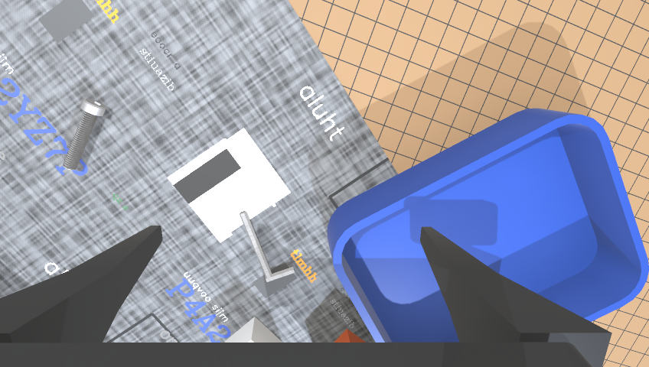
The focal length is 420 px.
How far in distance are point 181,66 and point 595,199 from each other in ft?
0.93

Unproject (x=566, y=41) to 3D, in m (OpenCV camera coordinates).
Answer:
(0.156, -0.092, 0.268)

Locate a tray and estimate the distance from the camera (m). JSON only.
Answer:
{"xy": [500, 217], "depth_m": 0.293}

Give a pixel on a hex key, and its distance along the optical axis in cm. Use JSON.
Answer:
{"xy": [260, 253], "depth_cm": 28.5}

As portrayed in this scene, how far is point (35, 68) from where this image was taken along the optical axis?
0.813ft

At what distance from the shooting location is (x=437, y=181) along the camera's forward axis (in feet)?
0.79

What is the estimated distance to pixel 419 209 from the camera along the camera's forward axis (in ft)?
0.94

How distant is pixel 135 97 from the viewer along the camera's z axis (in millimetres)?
256

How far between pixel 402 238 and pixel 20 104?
257 millimetres

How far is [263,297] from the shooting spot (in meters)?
0.30

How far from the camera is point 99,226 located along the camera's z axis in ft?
0.91

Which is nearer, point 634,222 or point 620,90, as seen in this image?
point 634,222

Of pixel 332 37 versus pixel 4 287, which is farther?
pixel 4 287

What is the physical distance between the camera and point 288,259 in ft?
0.96

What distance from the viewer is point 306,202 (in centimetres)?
28.2

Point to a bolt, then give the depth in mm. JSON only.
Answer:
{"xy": [83, 132], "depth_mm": 251}

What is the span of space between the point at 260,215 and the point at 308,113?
76 millimetres

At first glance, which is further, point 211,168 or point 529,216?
point 529,216

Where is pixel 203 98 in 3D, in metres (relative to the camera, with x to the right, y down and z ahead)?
(-0.076, -0.053, 0.259)

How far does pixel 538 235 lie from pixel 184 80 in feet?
0.86
